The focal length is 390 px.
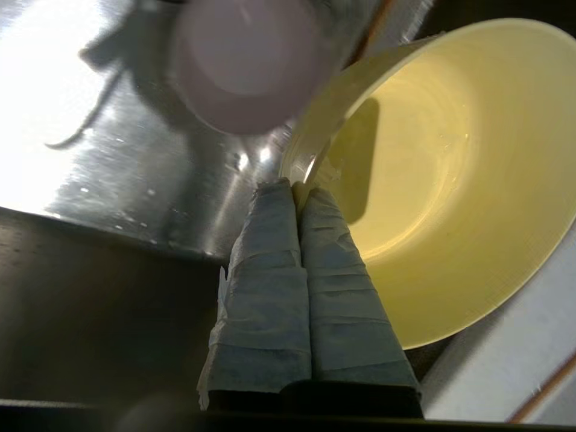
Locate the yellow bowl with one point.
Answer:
(470, 179)

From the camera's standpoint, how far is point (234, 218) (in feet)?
1.293

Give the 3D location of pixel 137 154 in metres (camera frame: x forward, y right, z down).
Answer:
(0.333, -0.133, -0.054)

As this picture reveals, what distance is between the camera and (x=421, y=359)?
310 millimetres

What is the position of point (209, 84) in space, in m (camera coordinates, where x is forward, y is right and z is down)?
(0.332, -0.068, -0.113)

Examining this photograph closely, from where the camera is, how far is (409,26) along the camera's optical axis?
38.5cm

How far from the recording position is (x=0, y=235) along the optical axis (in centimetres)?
30.5

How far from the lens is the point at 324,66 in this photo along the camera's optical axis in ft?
1.227

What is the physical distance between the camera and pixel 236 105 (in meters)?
0.344

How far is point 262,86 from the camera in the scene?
0.351 metres

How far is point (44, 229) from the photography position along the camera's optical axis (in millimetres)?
318
